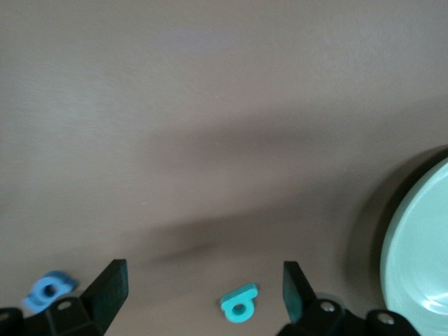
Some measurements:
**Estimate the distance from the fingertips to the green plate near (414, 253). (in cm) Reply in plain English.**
The distance from the fingertips to the green plate is 18.2 cm.

